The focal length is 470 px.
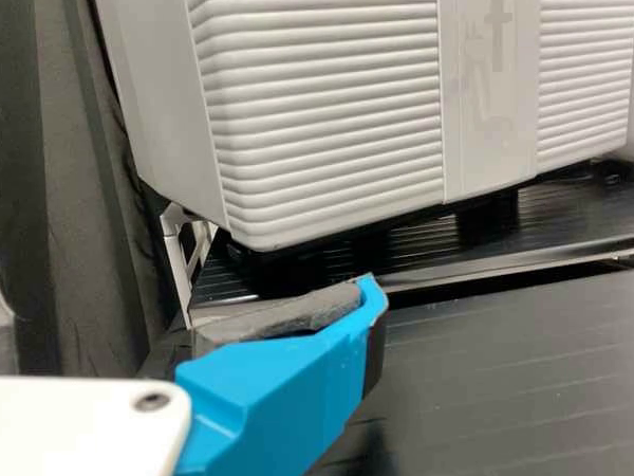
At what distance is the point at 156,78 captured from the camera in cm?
37.7

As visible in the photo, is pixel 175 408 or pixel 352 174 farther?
pixel 352 174

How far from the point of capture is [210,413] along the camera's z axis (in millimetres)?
87

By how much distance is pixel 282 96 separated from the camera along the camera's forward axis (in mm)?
292

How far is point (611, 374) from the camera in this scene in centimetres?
22.7

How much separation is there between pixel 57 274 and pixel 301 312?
916mm

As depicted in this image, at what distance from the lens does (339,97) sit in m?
0.304

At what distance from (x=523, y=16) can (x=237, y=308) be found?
0.998 feet

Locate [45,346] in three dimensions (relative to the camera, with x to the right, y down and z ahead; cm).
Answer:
(-51.0, 20.4, 89.9)

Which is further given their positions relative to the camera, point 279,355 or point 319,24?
point 319,24

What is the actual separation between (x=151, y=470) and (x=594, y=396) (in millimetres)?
215

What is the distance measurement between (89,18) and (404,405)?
94.1 centimetres

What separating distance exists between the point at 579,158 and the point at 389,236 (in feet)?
0.614

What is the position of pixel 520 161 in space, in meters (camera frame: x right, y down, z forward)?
(0.167, -0.063, 0.394)

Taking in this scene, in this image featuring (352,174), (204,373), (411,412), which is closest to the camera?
(204,373)

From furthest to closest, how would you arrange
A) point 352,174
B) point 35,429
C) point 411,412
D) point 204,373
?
point 352,174 → point 411,412 → point 204,373 → point 35,429

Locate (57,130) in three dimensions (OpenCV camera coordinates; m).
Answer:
(-0.488, -0.202, 0.892)

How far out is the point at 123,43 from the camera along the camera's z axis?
0.427 meters

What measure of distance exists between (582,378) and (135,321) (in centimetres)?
88.2

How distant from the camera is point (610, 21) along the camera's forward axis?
1.345 ft

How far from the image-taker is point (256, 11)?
0.900 ft

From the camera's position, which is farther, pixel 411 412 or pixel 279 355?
pixel 411 412

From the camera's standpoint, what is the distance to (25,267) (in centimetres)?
88.1
